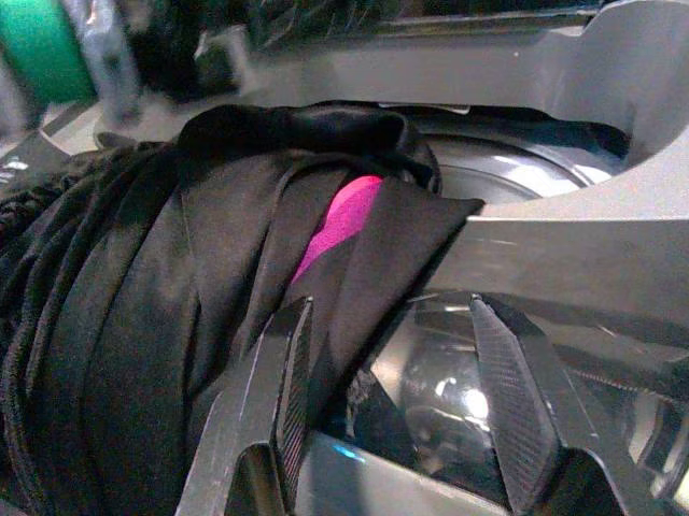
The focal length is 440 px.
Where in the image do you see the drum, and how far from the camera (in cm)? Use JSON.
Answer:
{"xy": [507, 161], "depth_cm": 43.8}

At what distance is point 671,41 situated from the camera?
0.866 ft

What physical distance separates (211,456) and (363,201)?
0.11 m

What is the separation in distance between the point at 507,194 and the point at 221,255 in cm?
37.9

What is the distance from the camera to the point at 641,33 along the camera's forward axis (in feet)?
0.95

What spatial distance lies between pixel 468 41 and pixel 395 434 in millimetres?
358

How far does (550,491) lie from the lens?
6.9 centimetres

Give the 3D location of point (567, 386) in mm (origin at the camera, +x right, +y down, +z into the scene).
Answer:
(38, 23, 74)

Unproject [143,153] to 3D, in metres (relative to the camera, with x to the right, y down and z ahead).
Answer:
(-0.092, -0.045, 0.199)

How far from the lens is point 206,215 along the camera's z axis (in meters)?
0.16

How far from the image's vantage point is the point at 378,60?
16.66 inches

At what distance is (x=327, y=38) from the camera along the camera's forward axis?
0.43 metres

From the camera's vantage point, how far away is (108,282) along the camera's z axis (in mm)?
154

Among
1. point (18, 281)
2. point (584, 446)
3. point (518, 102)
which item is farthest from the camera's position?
point (518, 102)

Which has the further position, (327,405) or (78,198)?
(78,198)

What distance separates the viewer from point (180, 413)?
12.7 centimetres

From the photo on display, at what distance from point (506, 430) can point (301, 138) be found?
14.3 centimetres

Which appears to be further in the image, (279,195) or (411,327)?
(279,195)
